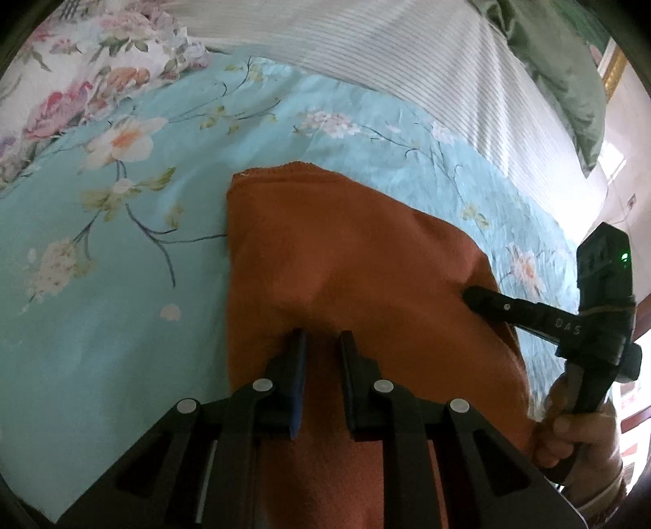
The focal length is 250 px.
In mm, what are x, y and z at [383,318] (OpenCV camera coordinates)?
(32, 23, 125)

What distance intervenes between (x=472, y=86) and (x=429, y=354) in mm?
492

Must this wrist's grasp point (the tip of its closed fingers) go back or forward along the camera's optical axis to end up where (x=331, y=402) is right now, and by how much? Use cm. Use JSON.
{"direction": "back", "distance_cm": 3.3}

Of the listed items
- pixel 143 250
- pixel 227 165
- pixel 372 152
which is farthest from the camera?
pixel 372 152

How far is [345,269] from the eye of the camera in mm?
132

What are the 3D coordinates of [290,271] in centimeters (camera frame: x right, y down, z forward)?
(-1.4, -0.1, 11.7)

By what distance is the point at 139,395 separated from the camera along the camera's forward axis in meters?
0.096

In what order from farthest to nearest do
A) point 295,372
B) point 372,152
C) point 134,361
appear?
point 372,152
point 134,361
point 295,372

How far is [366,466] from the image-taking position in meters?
0.080

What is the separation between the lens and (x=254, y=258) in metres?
0.123

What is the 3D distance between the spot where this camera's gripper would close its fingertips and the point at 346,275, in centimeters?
3.7

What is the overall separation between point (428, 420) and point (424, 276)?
0.110m

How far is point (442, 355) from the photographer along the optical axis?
127 millimetres

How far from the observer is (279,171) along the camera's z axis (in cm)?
16.8

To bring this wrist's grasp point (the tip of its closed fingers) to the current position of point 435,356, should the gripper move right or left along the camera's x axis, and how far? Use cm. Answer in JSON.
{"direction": "right", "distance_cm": 6.4}

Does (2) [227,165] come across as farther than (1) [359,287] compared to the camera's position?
Yes

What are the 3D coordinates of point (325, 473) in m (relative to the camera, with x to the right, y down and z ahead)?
(0.002, 0.076, 0.075)

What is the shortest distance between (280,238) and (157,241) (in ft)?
0.297

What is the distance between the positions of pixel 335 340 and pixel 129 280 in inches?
5.08

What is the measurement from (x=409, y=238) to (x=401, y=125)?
0.276 meters

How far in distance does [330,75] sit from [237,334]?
0.445m

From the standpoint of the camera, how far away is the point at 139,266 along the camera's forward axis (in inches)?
5.14

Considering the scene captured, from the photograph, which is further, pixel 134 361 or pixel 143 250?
pixel 143 250

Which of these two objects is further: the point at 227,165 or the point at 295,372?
the point at 227,165

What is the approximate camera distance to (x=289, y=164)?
0.594 feet

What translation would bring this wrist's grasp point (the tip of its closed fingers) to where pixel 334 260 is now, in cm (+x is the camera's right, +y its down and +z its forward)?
(0.7, -4.2, 0.2)

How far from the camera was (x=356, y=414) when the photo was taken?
0.210 feet
